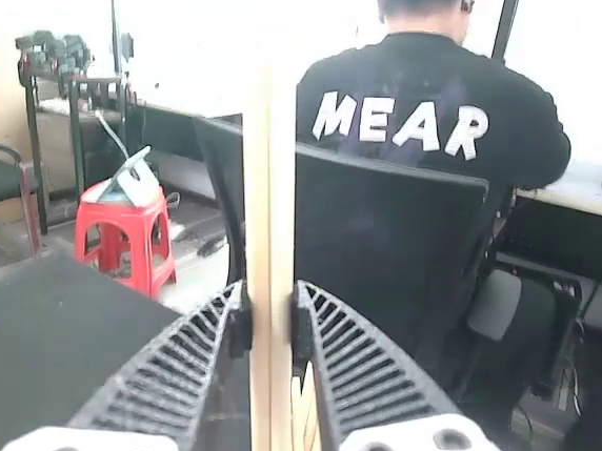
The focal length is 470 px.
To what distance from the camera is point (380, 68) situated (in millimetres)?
744

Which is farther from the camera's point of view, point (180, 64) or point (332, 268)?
point (180, 64)

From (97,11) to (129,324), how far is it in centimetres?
185.0

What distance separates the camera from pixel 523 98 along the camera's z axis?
0.664 metres

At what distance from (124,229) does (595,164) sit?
64.02 inches

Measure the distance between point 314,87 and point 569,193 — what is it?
0.942 meters

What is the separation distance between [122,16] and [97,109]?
42.7 centimetres

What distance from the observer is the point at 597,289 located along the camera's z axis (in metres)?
1.421

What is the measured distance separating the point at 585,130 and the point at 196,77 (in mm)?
1623

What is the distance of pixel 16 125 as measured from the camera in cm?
194.5

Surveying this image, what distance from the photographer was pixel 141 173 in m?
1.694

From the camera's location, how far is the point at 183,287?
71.00 inches

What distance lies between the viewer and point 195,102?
2132 millimetres

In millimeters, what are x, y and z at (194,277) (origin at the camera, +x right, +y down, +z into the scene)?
(-416, 201, 1872)

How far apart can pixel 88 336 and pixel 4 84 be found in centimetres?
173.9

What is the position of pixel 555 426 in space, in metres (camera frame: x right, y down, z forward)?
(0.691, 0.546, 1.280)

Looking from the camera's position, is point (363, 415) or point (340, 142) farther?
point (340, 142)

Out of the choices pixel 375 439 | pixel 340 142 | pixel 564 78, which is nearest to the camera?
pixel 375 439

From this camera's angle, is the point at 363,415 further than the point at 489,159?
No

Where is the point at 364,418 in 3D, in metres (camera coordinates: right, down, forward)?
(0.011, 0.034, 0.085)

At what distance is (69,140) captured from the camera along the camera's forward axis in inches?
80.88

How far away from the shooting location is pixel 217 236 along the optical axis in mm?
2147

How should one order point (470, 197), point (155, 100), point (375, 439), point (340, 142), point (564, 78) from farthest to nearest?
point (155, 100) > point (564, 78) > point (340, 142) > point (470, 197) > point (375, 439)
